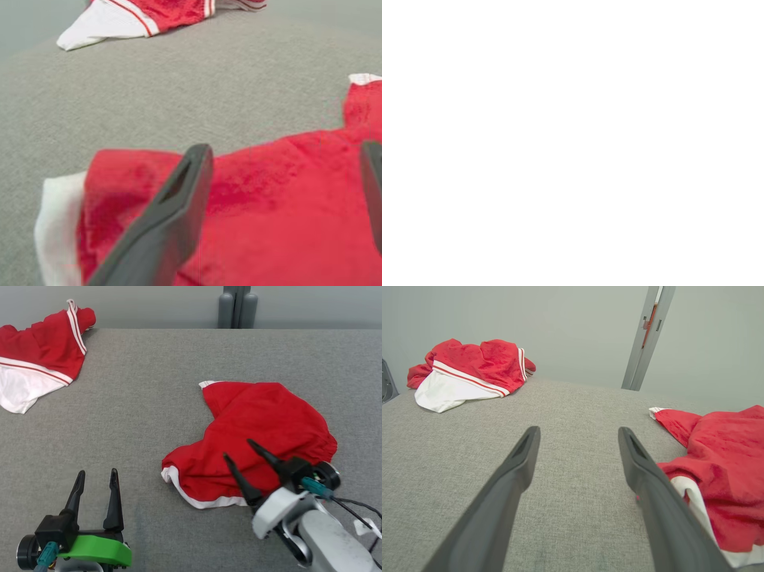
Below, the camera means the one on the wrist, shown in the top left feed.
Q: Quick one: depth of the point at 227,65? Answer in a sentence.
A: I'd say 349 mm.
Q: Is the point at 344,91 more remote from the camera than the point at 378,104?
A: Yes
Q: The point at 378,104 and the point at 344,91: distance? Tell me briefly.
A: Somewhere around 55 mm.
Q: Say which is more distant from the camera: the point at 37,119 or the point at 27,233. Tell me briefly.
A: The point at 37,119, I'd say.
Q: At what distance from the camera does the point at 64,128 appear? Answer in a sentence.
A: I'd estimate 327 mm.
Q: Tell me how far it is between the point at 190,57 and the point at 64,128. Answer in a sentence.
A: It comes to 135 mm.
